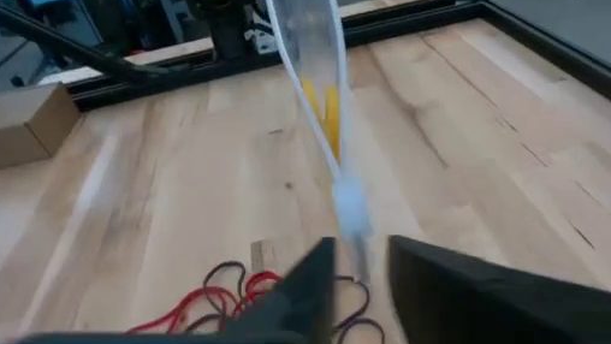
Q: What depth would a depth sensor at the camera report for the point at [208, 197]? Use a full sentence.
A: The distance from the camera to the point at [208, 197] is 36.6 cm.
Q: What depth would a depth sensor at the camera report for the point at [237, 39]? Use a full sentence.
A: The distance from the camera to the point at [237, 39] is 55.0 cm.
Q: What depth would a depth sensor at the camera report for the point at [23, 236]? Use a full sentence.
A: The distance from the camera to the point at [23, 236] is 37.4 cm.
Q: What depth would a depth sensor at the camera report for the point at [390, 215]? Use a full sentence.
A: The distance from the camera to the point at [390, 215] is 30.5 cm.
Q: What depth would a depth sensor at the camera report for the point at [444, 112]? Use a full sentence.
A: The distance from the camera to the point at [444, 112] is 39.7 cm.
